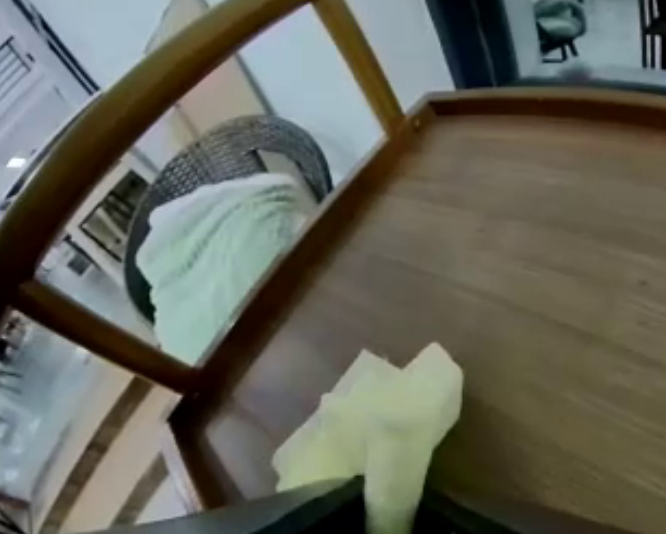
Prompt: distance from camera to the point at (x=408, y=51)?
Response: The point at (x=408, y=51) has a depth from the camera of 57.5cm.

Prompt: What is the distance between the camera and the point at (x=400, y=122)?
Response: The camera's distance to the point at (x=400, y=122) comes out to 23.0cm.

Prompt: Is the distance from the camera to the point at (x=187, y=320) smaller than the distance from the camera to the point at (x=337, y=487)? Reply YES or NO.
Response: NO

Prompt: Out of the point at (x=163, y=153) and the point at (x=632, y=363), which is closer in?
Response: Of the point at (x=163, y=153) and the point at (x=632, y=363), the shallower in depth is the point at (x=632, y=363).

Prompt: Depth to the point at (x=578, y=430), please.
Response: From the viewpoint of this photo, the point at (x=578, y=430) is 7.6cm away.

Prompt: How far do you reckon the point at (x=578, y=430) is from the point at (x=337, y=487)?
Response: The point at (x=578, y=430) and the point at (x=337, y=487) are 8.0cm apart.

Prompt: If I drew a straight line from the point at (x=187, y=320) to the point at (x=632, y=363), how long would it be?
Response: A string stretched from the point at (x=187, y=320) to the point at (x=632, y=363) would measure 63.5cm.

